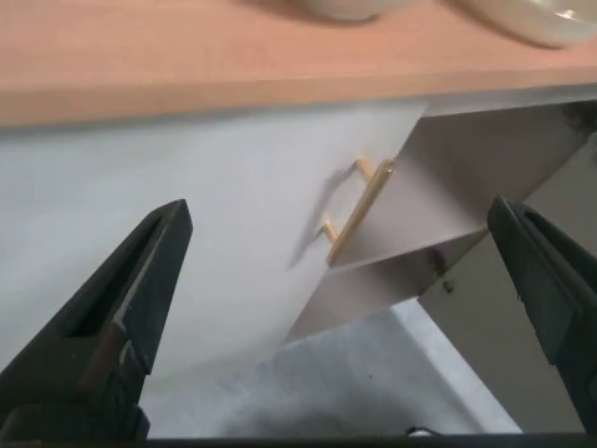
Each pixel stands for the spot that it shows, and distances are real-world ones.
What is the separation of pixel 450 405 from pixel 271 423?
1.461 ft

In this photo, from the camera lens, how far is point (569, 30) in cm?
29.5

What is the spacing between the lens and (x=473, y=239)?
0.80 m

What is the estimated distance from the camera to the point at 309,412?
2.860 ft

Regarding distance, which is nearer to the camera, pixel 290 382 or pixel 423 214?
pixel 423 214

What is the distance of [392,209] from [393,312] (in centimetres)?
46.4

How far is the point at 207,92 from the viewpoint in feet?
0.57

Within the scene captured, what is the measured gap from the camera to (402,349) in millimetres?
1018

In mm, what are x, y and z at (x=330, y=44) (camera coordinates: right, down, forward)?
(18, -99, 221)

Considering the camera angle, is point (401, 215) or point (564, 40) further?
point (401, 215)

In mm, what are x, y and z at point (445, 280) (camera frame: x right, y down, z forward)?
(324, 124, 875)

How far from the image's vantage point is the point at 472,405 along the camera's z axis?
0.97 metres

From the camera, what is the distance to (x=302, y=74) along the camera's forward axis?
0.639 ft

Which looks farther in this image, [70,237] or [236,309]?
[236,309]

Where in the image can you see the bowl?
(346, 6)

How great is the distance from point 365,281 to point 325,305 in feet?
0.40

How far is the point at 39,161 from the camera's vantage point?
0.18m

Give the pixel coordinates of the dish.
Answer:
(544, 15)

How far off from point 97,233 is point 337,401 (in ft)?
2.61
